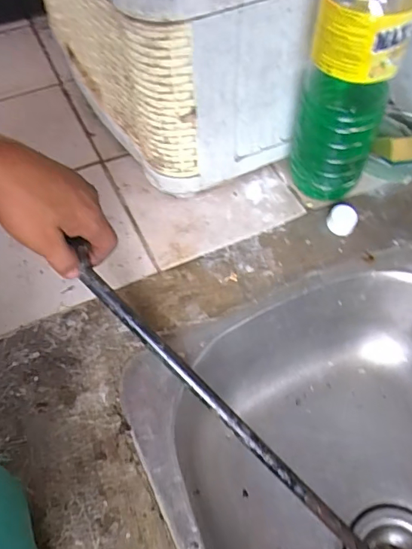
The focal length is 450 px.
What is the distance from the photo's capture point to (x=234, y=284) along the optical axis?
1.636 ft

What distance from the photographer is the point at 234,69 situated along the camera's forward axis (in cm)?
44.7

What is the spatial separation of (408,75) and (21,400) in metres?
0.640

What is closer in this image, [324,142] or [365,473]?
[324,142]

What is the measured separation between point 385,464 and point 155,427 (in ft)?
1.015

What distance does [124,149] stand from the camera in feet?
1.982

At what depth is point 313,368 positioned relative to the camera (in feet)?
1.928

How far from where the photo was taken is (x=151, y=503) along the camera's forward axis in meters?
0.389

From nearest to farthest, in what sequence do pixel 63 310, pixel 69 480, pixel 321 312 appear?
pixel 69 480
pixel 63 310
pixel 321 312

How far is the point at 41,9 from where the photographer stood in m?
0.785

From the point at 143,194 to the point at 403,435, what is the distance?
0.449 metres

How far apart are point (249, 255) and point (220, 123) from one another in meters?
0.151

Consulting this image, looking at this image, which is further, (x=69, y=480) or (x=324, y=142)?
(x=324, y=142)

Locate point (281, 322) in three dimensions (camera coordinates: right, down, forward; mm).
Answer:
(89, 55, 522)

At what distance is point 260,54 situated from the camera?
455 millimetres

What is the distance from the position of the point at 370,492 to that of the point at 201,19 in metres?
0.542

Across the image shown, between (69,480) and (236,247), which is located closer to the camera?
(69,480)

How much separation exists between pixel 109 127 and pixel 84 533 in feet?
1.567

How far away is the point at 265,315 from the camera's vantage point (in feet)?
1.633

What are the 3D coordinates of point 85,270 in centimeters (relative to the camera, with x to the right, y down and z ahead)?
(-11.3, -0.4, 43.0)

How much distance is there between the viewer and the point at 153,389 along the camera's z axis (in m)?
0.447

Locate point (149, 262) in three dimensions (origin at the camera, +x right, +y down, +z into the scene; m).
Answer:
(-0.063, -0.014, 0.511)

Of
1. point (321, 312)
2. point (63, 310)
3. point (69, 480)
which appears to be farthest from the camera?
point (321, 312)
